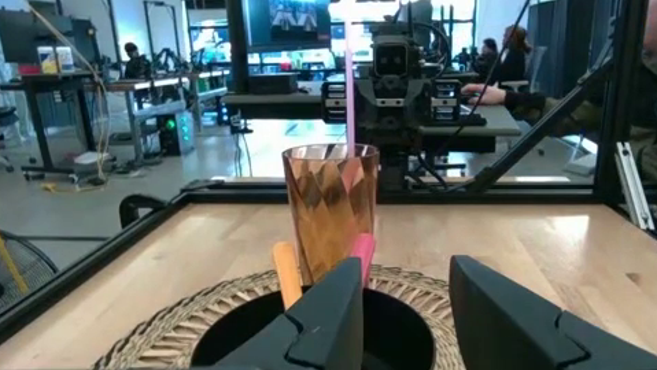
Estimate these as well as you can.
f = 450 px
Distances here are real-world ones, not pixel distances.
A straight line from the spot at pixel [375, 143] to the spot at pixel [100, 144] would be 4.65 m long.
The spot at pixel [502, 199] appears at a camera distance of 0.74 m.
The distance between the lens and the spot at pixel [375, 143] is 0.74 m.
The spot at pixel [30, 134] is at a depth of 5.10 m.
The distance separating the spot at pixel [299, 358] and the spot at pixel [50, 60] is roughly 4.77 m.
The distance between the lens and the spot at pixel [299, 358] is 0.06 m.
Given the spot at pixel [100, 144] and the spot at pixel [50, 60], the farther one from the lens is the spot at pixel [100, 144].
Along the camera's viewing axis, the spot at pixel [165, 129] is 5.09 m out.
